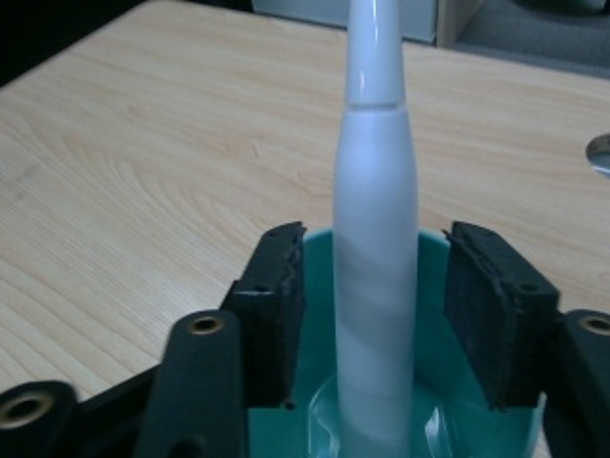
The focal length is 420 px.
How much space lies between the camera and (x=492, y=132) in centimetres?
28.6

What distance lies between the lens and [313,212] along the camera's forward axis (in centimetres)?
26.8

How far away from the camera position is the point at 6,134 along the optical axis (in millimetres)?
390

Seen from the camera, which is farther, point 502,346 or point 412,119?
point 412,119

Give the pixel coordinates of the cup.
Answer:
(319, 287)

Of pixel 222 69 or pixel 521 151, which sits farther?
pixel 222 69

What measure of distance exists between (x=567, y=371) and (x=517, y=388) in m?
0.01

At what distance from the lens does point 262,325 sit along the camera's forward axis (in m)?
0.07

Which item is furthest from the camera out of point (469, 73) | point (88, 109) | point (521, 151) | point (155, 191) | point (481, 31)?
point (481, 31)

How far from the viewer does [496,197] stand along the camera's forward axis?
0.821 ft

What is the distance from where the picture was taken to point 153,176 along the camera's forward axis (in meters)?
0.32

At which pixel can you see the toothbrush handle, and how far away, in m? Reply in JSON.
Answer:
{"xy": [376, 287], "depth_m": 0.103}

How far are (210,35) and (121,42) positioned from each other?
4.04 inches

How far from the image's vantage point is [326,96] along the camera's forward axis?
1.134ft

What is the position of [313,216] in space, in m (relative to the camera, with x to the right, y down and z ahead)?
(0.006, -0.008, 0.267)

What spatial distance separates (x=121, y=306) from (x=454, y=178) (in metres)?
0.22

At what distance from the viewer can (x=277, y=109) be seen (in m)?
0.34

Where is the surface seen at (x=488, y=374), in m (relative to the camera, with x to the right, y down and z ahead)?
(0.035, 0.028, 0.076)

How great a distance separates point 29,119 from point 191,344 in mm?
424
